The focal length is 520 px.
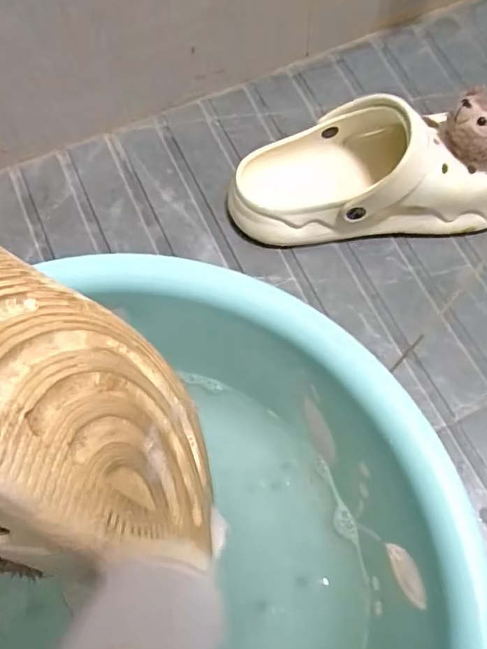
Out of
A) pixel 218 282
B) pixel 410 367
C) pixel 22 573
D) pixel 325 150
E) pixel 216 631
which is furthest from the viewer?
pixel 325 150

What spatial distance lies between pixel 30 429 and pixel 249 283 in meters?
0.166

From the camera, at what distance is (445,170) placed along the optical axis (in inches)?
16.83

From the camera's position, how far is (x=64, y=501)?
0.553ft

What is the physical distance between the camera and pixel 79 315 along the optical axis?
22.2 centimetres

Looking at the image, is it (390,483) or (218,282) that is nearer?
(390,483)

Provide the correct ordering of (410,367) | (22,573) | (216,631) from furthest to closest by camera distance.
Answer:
(410,367), (22,573), (216,631)

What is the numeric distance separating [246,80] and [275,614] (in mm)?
500

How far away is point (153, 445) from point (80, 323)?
0.061 m

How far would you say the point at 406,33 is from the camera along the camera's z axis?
592 millimetres

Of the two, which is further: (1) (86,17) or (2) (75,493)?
(1) (86,17)

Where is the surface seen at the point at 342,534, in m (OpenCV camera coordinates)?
(0.067, 0.141, 0.336)

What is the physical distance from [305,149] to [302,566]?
13.93 inches

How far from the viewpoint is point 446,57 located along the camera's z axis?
1.844ft

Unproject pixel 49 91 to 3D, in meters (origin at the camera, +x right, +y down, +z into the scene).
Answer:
(-0.175, -0.208, 0.481)

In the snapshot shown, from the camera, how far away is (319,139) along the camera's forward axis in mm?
479

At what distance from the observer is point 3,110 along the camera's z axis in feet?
1.559

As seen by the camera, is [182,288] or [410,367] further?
[410,367]

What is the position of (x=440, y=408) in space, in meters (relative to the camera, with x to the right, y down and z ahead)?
(0.159, 0.068, 0.412)

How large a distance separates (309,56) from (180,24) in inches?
6.23

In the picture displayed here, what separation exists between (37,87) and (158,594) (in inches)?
17.90

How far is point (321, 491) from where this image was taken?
1.166 ft

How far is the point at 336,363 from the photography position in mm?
282
